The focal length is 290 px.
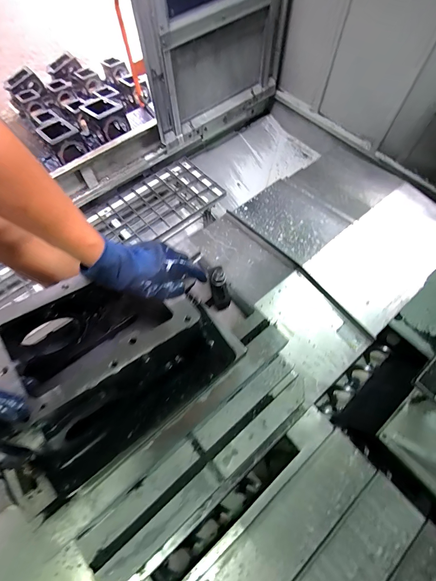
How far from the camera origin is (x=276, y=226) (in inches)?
44.44

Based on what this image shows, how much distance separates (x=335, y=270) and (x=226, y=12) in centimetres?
103.4

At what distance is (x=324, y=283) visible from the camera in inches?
39.60

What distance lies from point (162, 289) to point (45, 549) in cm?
76.3

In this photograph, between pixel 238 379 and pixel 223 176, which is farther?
pixel 223 176

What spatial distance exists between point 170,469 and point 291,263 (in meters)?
0.72

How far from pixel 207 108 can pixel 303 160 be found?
0.59 metres

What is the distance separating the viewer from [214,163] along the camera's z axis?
5.509ft

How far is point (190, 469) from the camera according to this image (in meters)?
0.66

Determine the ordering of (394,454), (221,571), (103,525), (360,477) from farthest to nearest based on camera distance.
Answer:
(394,454) → (360,477) → (221,571) → (103,525)

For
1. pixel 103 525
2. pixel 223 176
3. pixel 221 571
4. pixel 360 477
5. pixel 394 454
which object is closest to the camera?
pixel 103 525

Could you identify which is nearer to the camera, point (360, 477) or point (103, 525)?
point (103, 525)

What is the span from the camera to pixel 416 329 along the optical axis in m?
1.30

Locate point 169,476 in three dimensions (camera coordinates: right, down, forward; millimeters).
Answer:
(-110, 420, 658)

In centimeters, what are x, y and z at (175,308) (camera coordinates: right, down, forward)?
(-6.4, 2.7, 43.7)

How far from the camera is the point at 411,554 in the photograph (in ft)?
2.94

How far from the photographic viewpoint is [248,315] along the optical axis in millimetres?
685

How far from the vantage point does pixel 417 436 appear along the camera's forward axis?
1.13 m

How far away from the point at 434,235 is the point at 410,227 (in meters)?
0.09

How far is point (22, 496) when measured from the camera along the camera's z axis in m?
0.52

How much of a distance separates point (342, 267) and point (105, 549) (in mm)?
1006

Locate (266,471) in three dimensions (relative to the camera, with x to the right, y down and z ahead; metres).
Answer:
(0.200, 0.753, 1.211)

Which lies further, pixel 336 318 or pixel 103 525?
pixel 336 318
